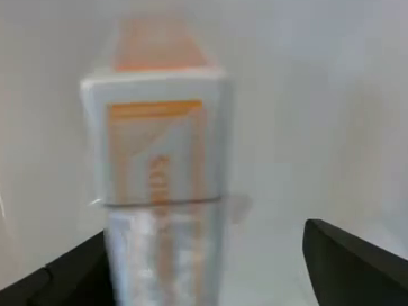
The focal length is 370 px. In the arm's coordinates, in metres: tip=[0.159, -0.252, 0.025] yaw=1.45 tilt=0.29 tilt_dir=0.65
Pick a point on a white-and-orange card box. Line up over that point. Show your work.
White-and-orange card box: pixel (158, 179)
Going straight down, the gripper lands at: (196, 177)
Gap right in the picture ≈ -0.019 m
Gap up in the picture ≈ 0.036 m
Picture right, in the arm's axes = (cos(yaw), sin(yaw)) = (cos(1.45), sin(1.45)) = (0.121, 0.993)
Picture up, in the arm's axes = (-sin(yaw), cos(yaw)) = (-0.993, 0.121)
Move = gap right × picture right + gap up × picture up = -0.019 × (0.121, 0.993) + 0.036 × (-0.993, 0.121) = (-0.038, -0.015) m
Target = tip + move = (0.159, -0.252) + (-0.038, -0.015) = (0.121, -0.267) m
Distance to move = √((-0.038)² + (-0.015)²) = 0.041 m
Lined up already (within 0.02 m)? 0.041 ≥ 0.02, so no
